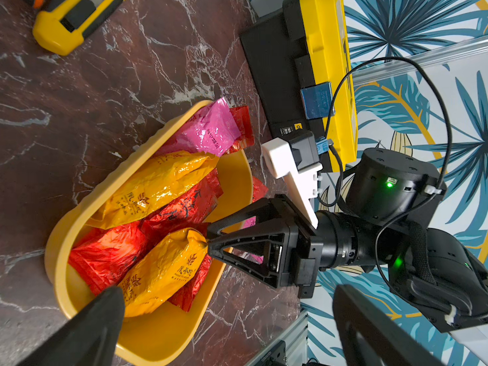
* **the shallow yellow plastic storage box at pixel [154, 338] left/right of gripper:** left
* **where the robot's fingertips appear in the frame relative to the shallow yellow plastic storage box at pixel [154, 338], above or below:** above
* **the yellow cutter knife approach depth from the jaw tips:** 180 mm
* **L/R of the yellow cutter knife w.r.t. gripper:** left
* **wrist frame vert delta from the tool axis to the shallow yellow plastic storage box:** down 140 mm
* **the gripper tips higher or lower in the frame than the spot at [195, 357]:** higher
